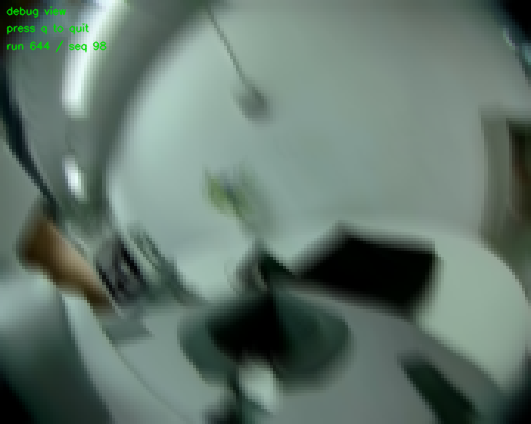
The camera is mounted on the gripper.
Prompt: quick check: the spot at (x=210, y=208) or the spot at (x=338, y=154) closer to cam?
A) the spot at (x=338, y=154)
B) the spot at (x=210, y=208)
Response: A

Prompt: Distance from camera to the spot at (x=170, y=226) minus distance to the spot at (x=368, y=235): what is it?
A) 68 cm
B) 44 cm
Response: A

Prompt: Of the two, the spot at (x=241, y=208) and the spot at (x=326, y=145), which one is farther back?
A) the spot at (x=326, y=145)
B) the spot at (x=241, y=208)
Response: B

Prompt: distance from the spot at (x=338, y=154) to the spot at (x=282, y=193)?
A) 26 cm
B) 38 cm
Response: A

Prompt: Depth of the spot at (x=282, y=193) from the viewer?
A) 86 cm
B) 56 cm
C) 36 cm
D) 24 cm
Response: B

